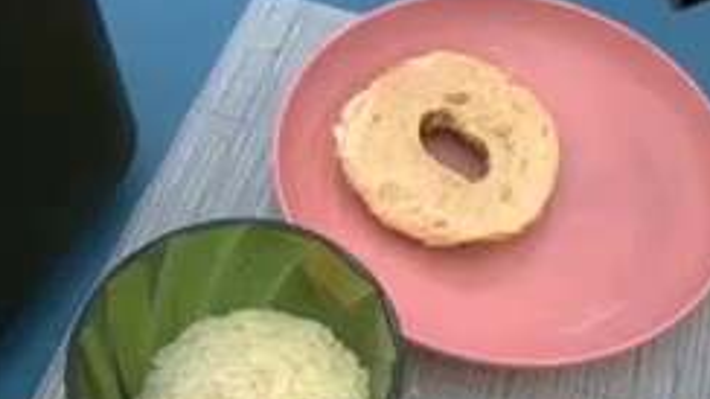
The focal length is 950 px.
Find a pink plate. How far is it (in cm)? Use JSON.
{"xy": [554, 298], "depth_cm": 39.6}
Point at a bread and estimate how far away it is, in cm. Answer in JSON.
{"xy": [443, 91], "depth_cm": 42.3}
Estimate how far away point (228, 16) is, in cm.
47.1
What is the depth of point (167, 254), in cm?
27.6
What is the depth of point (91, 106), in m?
0.35
